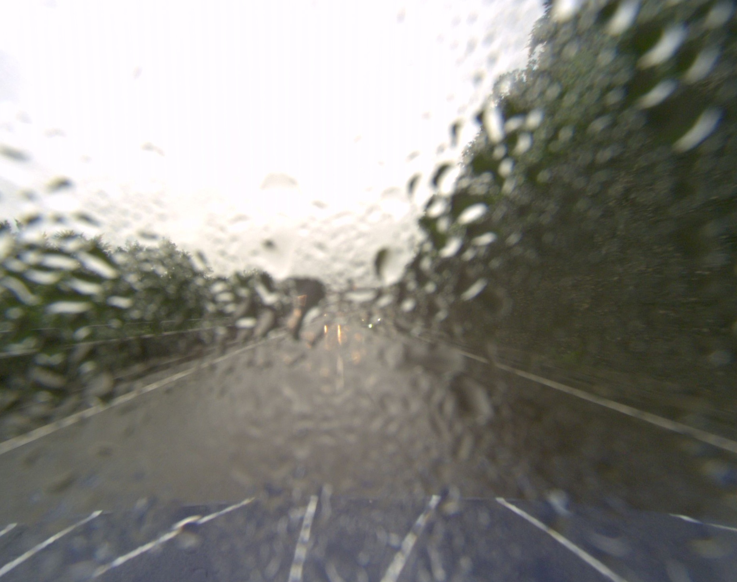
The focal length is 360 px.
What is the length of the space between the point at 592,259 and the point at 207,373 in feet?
33.7

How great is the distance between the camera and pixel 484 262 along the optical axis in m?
17.1

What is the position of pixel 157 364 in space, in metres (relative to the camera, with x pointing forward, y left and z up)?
(9.61, 6.19, -2.13)

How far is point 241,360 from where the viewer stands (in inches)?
465

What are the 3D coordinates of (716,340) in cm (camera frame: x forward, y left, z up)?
(634, -518, -79)

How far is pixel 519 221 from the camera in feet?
49.7

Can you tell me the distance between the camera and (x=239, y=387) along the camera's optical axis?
748cm

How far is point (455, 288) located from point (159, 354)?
50.2ft

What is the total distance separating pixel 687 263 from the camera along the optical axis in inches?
287

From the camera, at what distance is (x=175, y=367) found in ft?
31.4

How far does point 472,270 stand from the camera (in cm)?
1867

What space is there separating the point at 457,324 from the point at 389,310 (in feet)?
103

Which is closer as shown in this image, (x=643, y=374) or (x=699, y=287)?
(x=699, y=287)

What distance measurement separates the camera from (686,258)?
7.31 m

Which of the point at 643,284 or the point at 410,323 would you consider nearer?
the point at 643,284

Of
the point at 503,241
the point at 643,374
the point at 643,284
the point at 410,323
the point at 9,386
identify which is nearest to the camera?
the point at 9,386

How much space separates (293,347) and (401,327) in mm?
27173

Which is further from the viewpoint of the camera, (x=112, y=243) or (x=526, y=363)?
(x=112, y=243)

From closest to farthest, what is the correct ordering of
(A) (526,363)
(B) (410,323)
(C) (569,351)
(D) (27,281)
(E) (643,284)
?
(E) (643,284)
(C) (569,351)
(A) (526,363)
(D) (27,281)
(B) (410,323)

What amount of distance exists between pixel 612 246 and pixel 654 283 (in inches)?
69.1

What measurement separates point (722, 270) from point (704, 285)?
1.02 feet

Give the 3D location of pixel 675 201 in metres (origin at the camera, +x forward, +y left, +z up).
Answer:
(8.11, -5.78, 1.68)

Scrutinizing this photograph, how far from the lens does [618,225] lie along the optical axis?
30.7 feet
